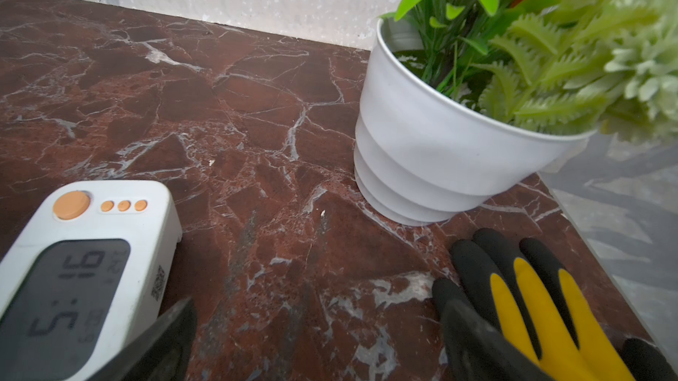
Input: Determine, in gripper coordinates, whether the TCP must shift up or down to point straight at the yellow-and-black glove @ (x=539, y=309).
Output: down
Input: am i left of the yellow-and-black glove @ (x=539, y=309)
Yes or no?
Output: yes
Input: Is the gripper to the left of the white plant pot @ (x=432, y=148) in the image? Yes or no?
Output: yes
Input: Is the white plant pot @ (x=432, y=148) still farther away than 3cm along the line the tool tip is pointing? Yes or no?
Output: yes
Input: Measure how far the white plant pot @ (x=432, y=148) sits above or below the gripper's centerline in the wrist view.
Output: up 4cm
